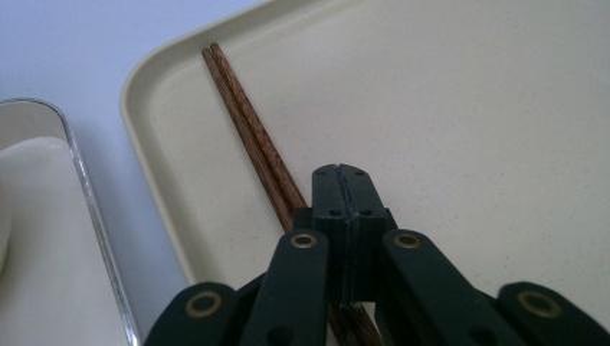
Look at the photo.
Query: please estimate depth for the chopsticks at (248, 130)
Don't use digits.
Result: fourteen centimetres
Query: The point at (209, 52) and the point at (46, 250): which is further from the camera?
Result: the point at (209, 52)
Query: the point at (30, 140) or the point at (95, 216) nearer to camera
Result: the point at (95, 216)
